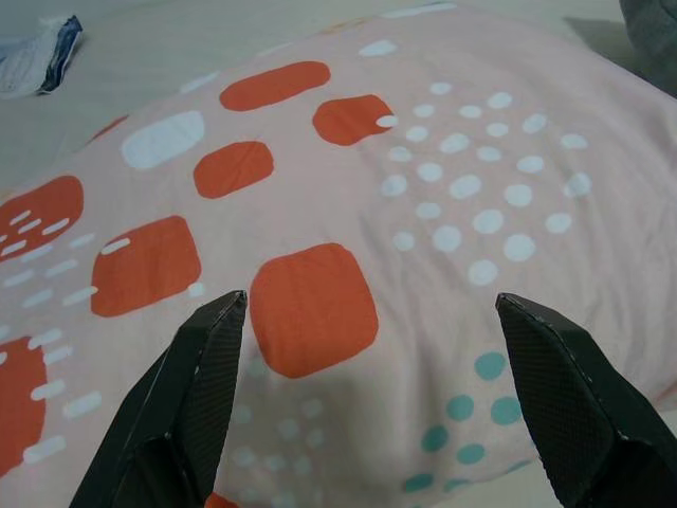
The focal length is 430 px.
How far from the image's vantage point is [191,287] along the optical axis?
0.684 ft

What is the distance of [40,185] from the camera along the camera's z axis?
11.34 inches

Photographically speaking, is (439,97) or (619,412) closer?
(619,412)

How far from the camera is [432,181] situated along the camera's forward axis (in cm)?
22.9

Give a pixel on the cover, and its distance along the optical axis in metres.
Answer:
(349, 212), 0.222 metres

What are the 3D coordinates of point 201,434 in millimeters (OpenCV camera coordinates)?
(-24, 33, 76)

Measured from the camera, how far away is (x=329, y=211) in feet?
0.73

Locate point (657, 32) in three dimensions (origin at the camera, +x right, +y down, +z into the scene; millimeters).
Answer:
(291, -199, 393)

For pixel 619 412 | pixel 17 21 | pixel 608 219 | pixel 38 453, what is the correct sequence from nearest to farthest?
pixel 619 412 < pixel 38 453 < pixel 608 219 < pixel 17 21

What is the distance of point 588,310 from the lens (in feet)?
0.66

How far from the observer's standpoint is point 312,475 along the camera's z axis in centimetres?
18.5

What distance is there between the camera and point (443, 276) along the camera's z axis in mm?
205

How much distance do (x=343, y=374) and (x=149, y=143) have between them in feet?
0.64

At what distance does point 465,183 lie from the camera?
0.743 ft

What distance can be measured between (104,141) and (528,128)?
0.909 feet

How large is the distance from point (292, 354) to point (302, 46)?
0.813ft

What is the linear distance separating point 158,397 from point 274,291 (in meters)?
0.13

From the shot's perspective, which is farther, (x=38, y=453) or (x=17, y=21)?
(x=17, y=21)
